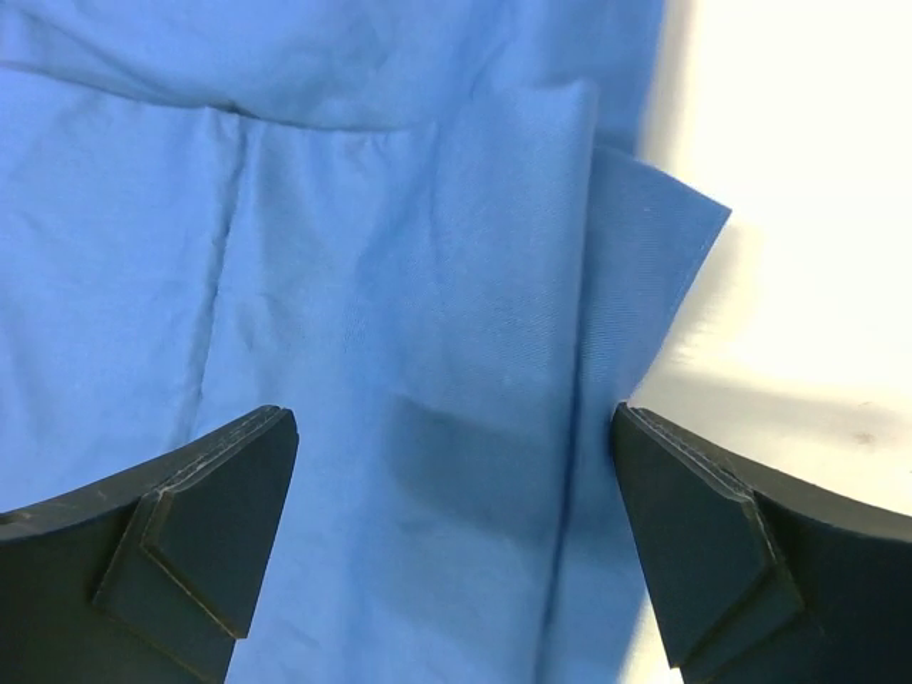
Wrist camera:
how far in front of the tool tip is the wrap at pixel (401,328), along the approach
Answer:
Roughly 3.4 cm
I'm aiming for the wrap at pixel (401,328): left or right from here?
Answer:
Left
